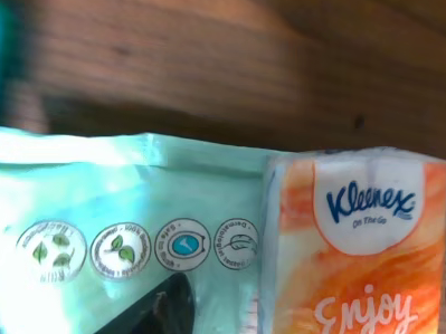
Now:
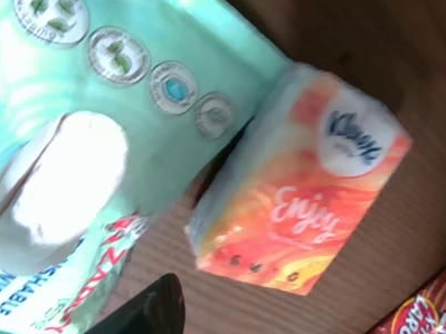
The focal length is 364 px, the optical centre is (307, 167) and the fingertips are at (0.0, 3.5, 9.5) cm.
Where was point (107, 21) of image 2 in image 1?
[99, 227]
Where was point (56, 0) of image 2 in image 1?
[51, 241]
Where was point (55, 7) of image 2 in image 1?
[53, 247]
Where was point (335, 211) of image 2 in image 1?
[401, 290]
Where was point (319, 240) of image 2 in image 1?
[400, 333]
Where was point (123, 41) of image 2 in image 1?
[120, 234]
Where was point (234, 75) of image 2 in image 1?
[237, 192]
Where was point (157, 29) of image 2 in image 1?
[144, 198]
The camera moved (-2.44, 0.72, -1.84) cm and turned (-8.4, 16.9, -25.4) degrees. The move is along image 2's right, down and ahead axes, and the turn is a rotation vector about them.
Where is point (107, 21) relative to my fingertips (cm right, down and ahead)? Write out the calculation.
Match in image 1: (99, 227)
Lens distortion: small
Corrected for the turn = (99, 227) rotated by (8.4, -16.9, 25.4) degrees = (-72, 35)
Disparity in x = -72 - 107 = -179 px
Pixels from centre = -72 - 307 = -379 px
Depth = (focal length × move right - pixels from centre × move ahead) / disparity = (364 × (-2.44) - (-379) × (-1.84)) / (-179) = (-888.16 - 697.36) / (-179) = -1585.52 / (-179) = 8.9 cm
Right of the camera = (x - centre x) × depth / focal length = (107 - 307) × 8.9 / 364 = -4.9 cm
Down from the camera = (y - centre y) × depth / focal length = (21 - 167) × 8.9 / 364 = -3.6 cm
From the fingertips = (right, down, depth) - fingertips = (-4.9, -3.6, 8.9) - (0.0, 3.5, 9.5) = (-4.9, -7.1, -0.6) cm
Between the fingers? no
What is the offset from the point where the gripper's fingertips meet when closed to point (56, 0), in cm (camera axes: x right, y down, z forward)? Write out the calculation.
Match in image 1: (51, 241)
Lens distortion: small
Corrected for the turn = (51, 241) rotated by (8.4, -16.9, 25.4) degrees = (-156, 19)
Disparity in x = -156 - 56 = -212 px
Pixels from centre = -156 - 307 = -463 px
Depth = (focal length × move right - pixels from centre × move ahead) / disparity = (364 × (-2.44) - (-463) × (-1.84)) / (-212) = (-888.16 - 851.92) / (-212) = -1740.08 / (-212) = 8.2 cm
Right of the camera = (x - centre x) × depth / focal length = (56 - 307) × 8.2 / 364 = -5.7 cm
Down from the camera = (y - centre y) × depth / focal length = (0 - 167) × 8.2 / 364 = -3.8 cm
From the fingertips = (right, down, depth) - fingertips = (-5.7, -3.8, 8.2) - (0.0, 3.5, 9.5) = (-5.7, -7.3, -1.3) cm
Between the fingers? no
